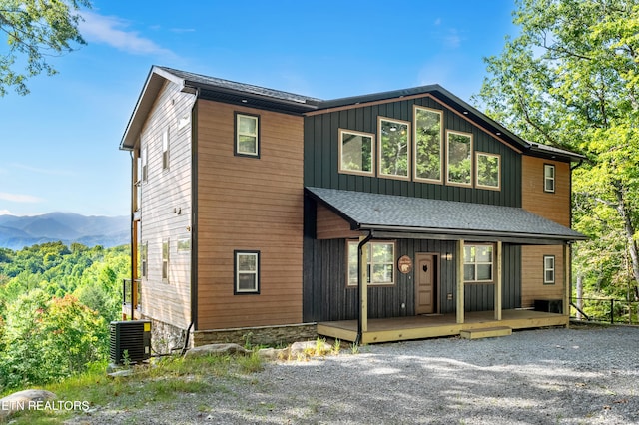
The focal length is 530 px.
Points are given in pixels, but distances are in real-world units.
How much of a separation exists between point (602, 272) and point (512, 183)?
12686 mm

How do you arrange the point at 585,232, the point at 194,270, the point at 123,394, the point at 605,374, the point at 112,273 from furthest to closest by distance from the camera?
the point at 112,273, the point at 585,232, the point at 194,270, the point at 605,374, the point at 123,394

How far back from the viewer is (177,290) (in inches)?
500

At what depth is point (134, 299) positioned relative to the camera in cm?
1766

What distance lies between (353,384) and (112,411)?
3.37m

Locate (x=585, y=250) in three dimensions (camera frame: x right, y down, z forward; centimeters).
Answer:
(1294, 187, 2577)

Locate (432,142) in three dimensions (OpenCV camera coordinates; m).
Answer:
(3.29, -2.04, 15.38)

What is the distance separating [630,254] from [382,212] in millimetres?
17451

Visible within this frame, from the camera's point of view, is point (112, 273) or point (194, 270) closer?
point (194, 270)

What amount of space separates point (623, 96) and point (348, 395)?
69.7 ft

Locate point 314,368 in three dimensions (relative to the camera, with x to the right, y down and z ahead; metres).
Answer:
(-0.09, 2.64, 8.97)

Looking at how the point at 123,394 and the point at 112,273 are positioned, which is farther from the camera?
the point at 112,273

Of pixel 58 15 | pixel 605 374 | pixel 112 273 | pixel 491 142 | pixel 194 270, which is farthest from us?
pixel 112 273

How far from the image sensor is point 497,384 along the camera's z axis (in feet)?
26.0

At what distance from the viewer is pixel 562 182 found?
18.9 meters

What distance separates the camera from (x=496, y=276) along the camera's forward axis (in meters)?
13.8

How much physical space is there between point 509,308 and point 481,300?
4.13 feet

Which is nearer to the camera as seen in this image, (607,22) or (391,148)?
(391,148)

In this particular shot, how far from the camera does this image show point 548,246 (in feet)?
60.2

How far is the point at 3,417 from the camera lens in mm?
5949

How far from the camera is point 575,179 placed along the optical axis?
79.9ft

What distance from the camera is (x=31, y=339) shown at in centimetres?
3020

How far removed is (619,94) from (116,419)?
78.9ft
